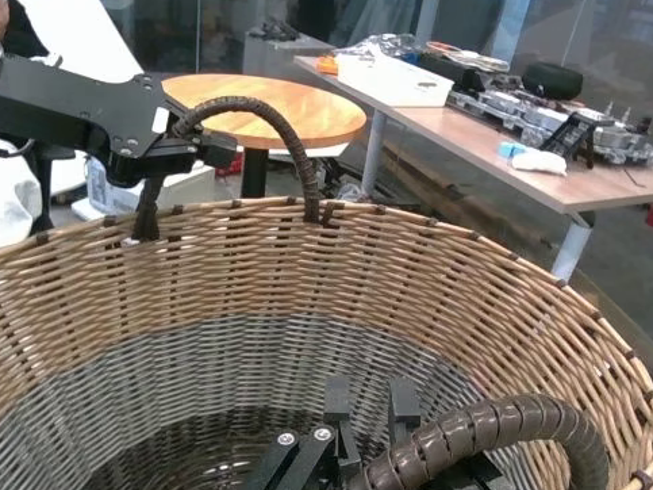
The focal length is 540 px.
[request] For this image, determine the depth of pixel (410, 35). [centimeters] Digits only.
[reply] 205.0
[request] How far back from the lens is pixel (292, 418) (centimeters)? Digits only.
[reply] 45.8
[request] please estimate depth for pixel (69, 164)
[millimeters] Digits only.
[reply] 2309
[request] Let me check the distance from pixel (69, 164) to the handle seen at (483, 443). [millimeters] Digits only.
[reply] 2490
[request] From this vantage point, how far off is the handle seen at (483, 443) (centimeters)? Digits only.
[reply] 13.5
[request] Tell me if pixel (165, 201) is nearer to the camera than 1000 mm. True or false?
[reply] false
